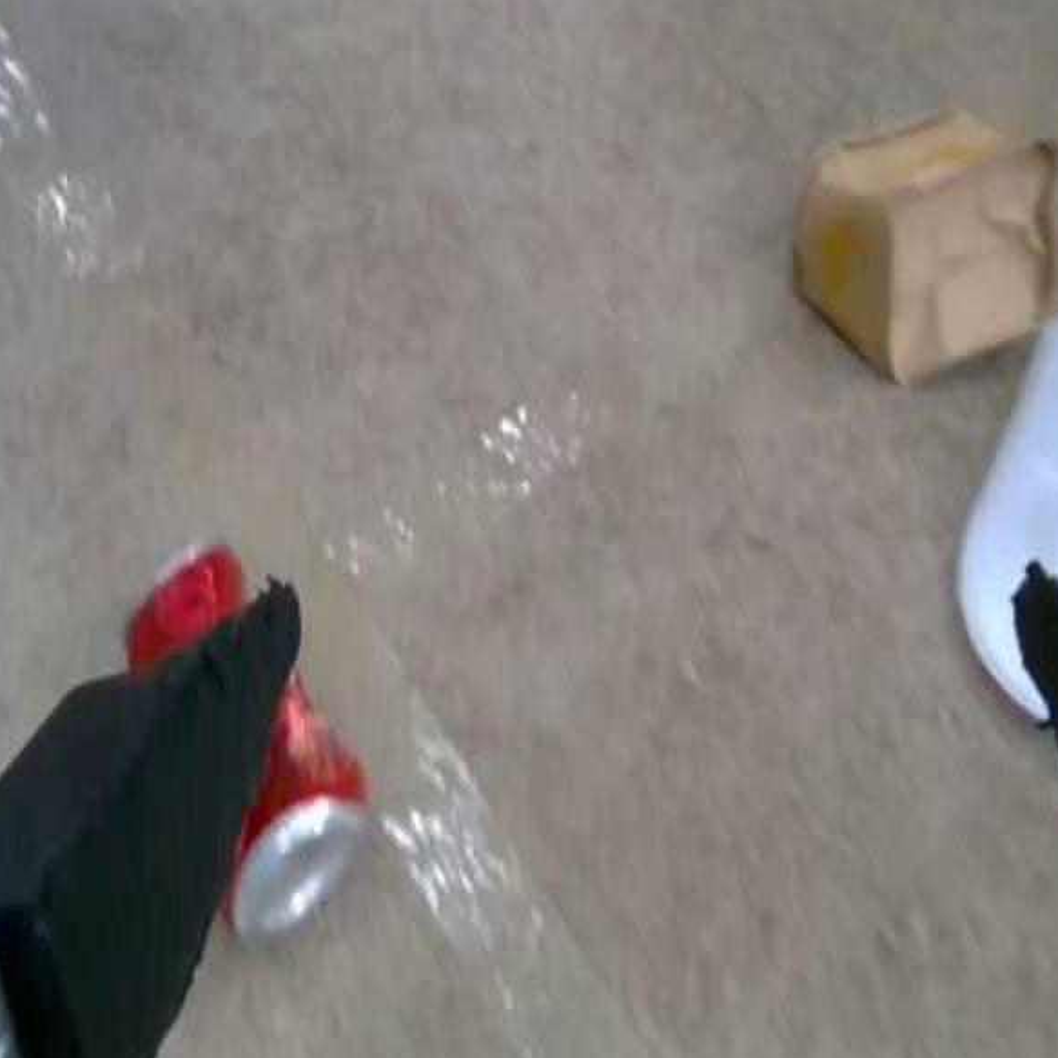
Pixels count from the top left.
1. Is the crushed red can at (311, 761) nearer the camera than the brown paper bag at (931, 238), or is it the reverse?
the crushed red can
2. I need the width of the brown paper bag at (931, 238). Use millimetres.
168 mm
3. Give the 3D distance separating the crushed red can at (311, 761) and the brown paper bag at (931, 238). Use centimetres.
41.8 cm
